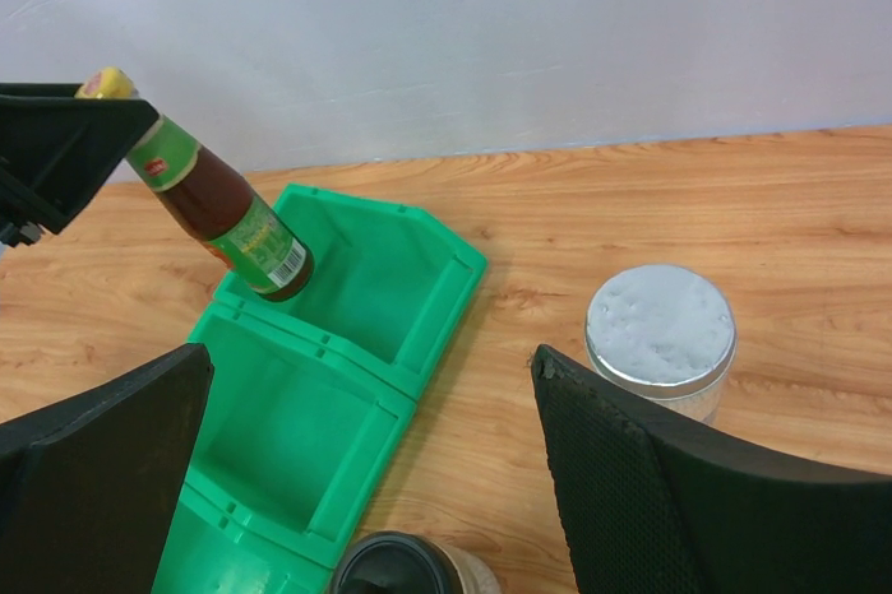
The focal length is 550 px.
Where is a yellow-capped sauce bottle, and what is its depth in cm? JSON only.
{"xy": [206, 193], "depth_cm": 34.0}
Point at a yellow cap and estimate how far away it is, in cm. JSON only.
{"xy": [107, 84], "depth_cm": 29.2}
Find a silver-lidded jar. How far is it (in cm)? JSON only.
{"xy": [660, 316], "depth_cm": 22.7}
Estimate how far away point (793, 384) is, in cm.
32.3
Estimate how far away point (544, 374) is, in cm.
13.5
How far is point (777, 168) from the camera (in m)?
0.391
